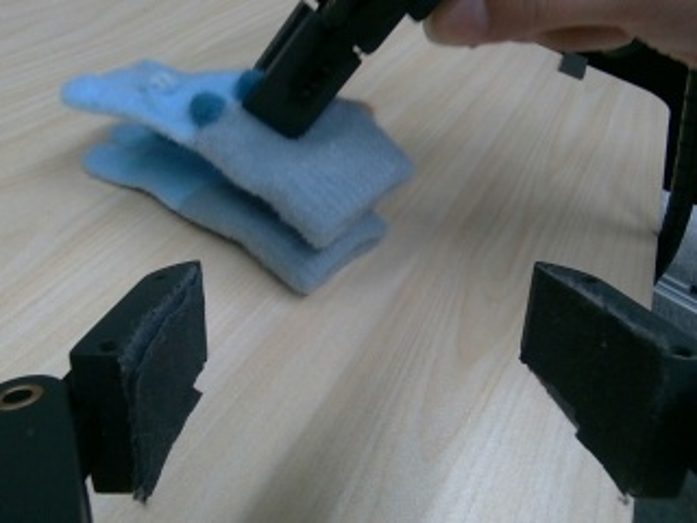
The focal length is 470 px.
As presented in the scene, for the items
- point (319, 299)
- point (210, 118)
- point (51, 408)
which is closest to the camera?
point (51, 408)

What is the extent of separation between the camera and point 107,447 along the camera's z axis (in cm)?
6.7

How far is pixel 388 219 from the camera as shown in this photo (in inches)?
9.02

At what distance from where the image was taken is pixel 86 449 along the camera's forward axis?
0.212 feet

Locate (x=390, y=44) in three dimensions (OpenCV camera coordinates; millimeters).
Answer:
(31, -164, 358)

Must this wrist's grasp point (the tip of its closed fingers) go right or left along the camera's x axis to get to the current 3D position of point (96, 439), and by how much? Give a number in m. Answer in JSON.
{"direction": "left", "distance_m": 0.040}

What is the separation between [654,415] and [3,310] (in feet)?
0.599

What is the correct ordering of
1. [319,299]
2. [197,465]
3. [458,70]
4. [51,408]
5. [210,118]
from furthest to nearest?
[458,70] > [319,299] > [210,118] > [197,465] > [51,408]

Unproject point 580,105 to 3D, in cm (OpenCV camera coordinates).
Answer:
(17.3, -11.6, 36.1)

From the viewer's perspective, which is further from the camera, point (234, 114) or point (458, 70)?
point (458, 70)

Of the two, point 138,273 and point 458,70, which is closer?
point 138,273

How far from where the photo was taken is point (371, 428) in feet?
0.519

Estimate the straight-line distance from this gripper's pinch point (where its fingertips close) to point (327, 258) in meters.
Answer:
0.071

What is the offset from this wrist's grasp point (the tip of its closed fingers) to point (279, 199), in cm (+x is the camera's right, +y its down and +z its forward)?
(-2.8, -2.9, 5.0)

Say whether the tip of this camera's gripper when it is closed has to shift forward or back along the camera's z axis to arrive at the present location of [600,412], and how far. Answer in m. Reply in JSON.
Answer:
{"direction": "back", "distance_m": 0.033}

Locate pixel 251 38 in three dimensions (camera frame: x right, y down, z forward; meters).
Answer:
(-0.066, -0.152, 0.318)

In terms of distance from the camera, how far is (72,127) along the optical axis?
221mm

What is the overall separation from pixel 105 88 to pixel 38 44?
5.49 inches

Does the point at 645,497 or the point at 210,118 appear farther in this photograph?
the point at 210,118

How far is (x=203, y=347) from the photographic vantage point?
9.6 cm

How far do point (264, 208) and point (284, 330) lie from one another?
0.050 meters

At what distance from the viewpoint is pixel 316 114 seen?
0.168 meters

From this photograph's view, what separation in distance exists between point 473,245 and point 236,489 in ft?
0.499

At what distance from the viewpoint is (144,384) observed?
6.9 cm

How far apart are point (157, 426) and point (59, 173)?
17.1 cm

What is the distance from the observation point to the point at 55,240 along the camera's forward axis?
6.96 inches

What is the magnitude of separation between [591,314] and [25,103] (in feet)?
0.857
